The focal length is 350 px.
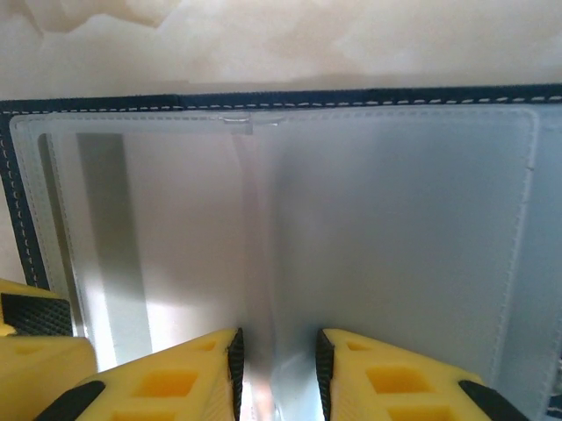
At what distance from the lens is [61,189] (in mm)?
102

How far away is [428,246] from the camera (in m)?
0.077

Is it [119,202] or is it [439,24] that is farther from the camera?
[119,202]

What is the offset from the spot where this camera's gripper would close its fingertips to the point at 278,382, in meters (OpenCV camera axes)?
(-0.001, 0.013, 0.004)

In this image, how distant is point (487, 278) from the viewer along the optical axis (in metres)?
0.076

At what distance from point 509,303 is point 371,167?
0.044m

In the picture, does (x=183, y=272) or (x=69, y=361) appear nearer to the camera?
(x=69, y=361)

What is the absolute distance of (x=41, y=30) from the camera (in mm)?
91

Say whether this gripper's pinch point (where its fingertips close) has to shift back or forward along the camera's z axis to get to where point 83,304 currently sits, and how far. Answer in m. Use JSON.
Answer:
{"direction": "forward", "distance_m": 0.018}

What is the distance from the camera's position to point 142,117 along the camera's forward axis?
0.090m

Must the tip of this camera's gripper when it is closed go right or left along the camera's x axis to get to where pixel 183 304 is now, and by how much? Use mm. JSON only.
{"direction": "left", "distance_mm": 29}

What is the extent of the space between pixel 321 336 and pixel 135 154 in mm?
68

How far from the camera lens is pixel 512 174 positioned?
2.75 inches

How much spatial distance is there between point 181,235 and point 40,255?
0.177ft

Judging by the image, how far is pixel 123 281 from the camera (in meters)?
0.104

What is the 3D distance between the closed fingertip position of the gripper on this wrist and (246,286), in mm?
19

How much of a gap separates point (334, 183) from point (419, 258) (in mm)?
26

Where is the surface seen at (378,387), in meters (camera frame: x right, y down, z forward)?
(0.020, 0.036, 0.071)

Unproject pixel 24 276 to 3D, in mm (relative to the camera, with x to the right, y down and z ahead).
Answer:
(-87, 21, 116)

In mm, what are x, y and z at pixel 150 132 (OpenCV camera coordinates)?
(-34, -21, 89)

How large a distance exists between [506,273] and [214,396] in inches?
2.60

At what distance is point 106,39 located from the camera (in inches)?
3.42

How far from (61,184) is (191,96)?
5.1 cm

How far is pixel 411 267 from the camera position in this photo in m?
0.079

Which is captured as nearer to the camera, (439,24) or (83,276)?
(439,24)
